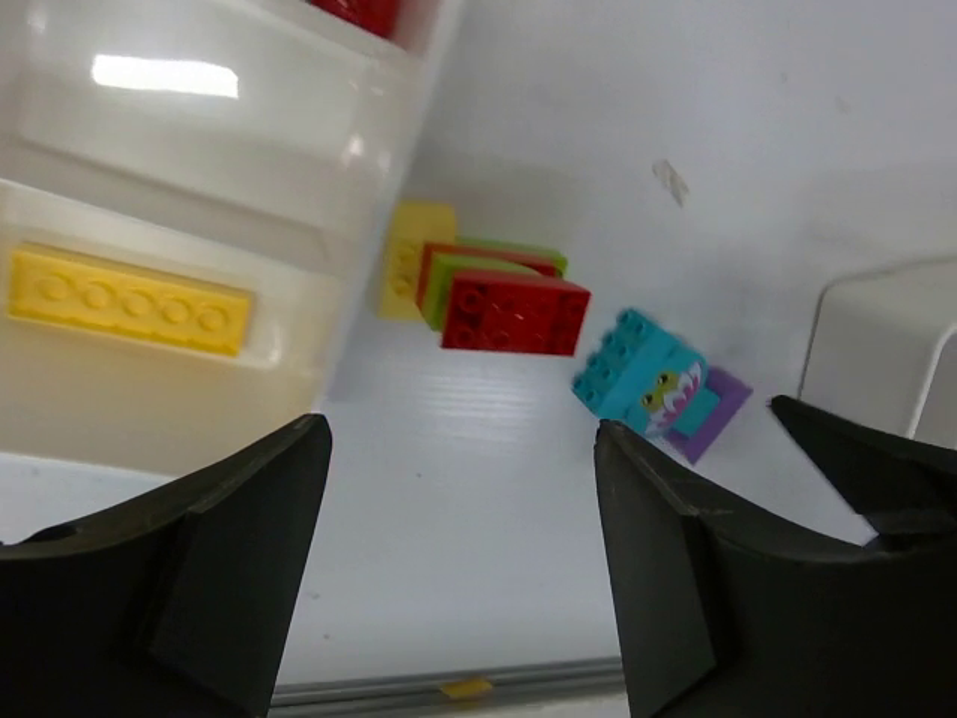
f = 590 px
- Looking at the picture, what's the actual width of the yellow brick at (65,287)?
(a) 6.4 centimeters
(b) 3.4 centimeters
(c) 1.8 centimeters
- (b) 3.4 centimeters
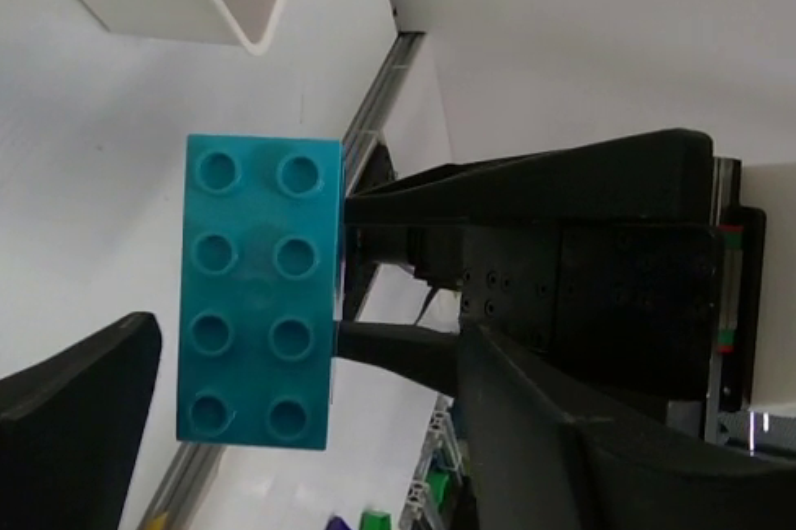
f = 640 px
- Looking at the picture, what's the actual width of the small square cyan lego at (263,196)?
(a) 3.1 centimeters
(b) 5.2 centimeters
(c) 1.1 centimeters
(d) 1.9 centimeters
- (a) 3.1 centimeters
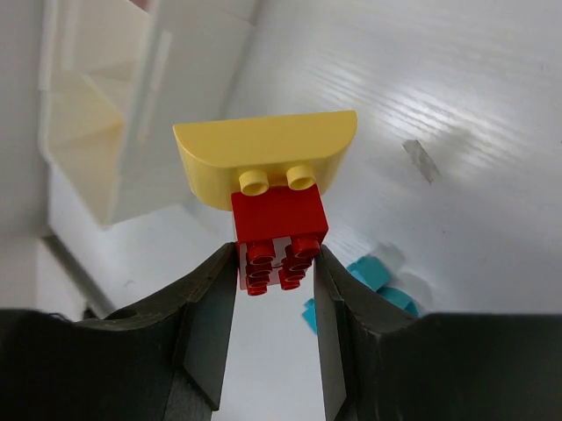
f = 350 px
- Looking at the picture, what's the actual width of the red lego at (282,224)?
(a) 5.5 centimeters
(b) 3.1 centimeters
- (b) 3.1 centimeters
